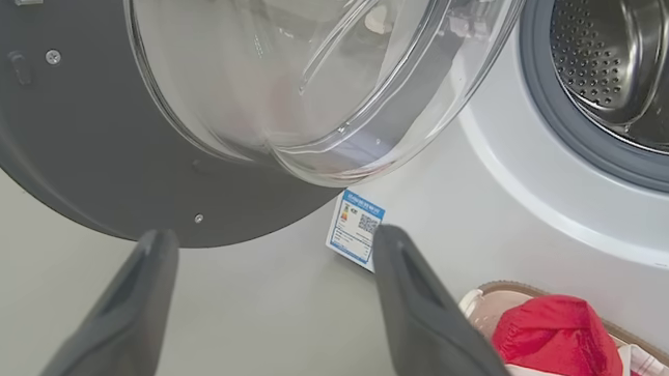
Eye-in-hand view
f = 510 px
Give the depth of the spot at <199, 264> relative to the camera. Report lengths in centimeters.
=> Roughly 77.4 cm
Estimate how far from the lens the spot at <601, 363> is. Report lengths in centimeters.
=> Roughly 54.2 cm
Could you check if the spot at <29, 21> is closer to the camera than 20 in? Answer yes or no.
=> Yes
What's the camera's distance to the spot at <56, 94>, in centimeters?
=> Roughly 26.0 cm
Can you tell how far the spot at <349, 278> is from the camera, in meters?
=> Roughly 0.812 m
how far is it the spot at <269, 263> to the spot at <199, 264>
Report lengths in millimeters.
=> Roughly 109 mm
